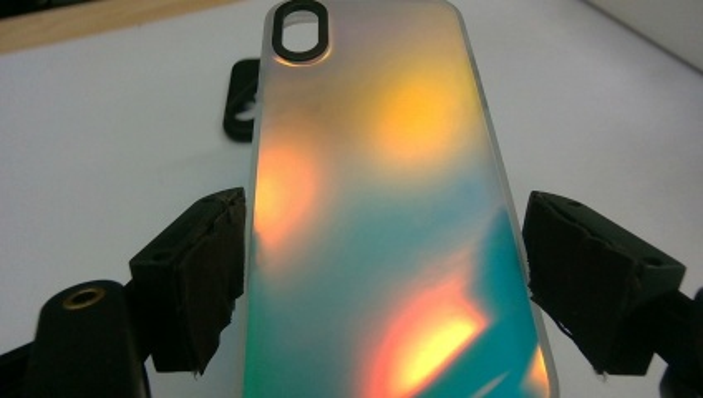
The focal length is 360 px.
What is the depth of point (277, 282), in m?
0.08
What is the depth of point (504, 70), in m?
0.28
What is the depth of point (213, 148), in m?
0.23
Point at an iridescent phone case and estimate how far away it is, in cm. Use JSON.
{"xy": [392, 315], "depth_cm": 7.8}
